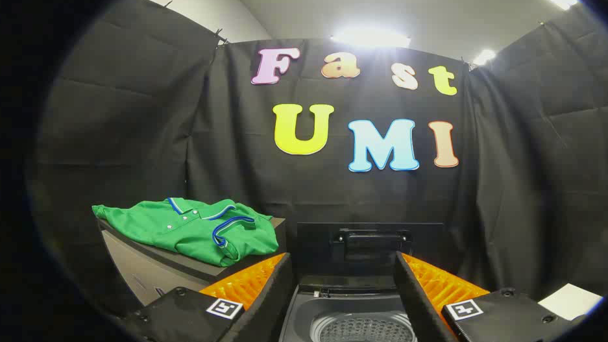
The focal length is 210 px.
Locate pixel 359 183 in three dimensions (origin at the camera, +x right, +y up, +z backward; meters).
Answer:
(0.268, -0.073, -1.014)

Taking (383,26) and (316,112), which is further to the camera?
(383,26)

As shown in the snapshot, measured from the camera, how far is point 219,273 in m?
0.228

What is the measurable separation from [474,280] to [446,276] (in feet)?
3.859

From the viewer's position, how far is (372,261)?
446 millimetres

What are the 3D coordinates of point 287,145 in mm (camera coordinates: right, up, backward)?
(-92, 155, -1108)

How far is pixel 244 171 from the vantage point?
1.103m

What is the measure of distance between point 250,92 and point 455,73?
1363 millimetres

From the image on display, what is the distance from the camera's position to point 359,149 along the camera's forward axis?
1.034 meters

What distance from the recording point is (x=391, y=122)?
1.027 m

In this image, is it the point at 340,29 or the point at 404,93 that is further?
the point at 340,29

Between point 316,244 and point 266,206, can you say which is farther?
point 266,206

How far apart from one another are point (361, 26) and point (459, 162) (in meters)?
2.359

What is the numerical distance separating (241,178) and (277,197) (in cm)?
23.0

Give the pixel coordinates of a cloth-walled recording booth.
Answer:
[124, 99]

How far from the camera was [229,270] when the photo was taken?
9.72 inches

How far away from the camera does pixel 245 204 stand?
3.555 ft

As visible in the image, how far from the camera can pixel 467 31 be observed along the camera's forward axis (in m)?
1.411
